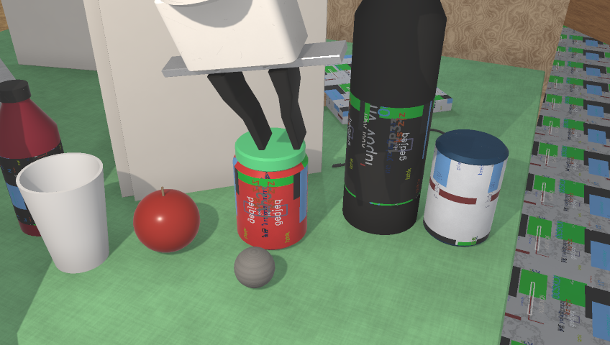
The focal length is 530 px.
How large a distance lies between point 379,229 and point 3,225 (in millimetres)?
423

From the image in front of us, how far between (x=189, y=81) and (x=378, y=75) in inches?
8.54

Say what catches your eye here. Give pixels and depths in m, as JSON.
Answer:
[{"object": "cup", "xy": [70, 210], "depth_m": 0.488}, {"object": "jar", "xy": [270, 191], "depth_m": 0.524}, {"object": "can", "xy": [464, 186], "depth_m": 0.537}, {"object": "ball", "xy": [254, 267], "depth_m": 0.497}]

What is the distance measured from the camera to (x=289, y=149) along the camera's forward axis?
0.53 meters

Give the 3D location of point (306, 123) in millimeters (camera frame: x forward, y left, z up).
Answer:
(666, -1, 62)

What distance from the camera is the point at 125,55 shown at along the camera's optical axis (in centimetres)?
55.7

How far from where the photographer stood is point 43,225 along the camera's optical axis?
0.50 meters

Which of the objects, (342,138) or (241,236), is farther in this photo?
(342,138)

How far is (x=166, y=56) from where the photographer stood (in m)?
0.57

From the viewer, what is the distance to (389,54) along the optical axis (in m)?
0.49

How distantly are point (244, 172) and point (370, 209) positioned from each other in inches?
5.86

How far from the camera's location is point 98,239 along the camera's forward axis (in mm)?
530

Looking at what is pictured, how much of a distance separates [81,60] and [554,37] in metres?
0.90

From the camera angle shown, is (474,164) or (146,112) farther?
(146,112)

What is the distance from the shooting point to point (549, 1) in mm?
995

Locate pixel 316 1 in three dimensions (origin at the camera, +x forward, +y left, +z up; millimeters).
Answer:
(592, -13, 190)

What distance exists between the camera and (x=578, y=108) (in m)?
2.61

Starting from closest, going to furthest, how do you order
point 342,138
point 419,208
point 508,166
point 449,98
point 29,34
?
point 419,208 → point 508,166 → point 342,138 → point 449,98 → point 29,34
